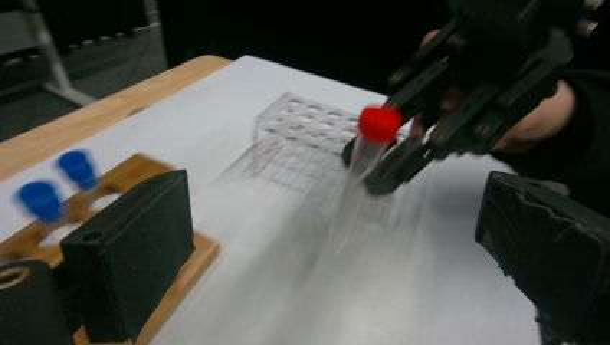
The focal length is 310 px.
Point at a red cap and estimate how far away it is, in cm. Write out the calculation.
Location: (380, 121)
Endpoints: (359, 119), (399, 128)
Size in pixels = √((399 - 359)² + (128 - 119)²) = 41 px
Physical size ≈ 2.1 cm
Distance = focal length × physical size / size in pixels = 310 × 2.1 / 41 = 15.9 cm
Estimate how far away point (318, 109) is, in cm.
35.2
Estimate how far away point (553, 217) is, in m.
0.07
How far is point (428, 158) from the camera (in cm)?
18.0
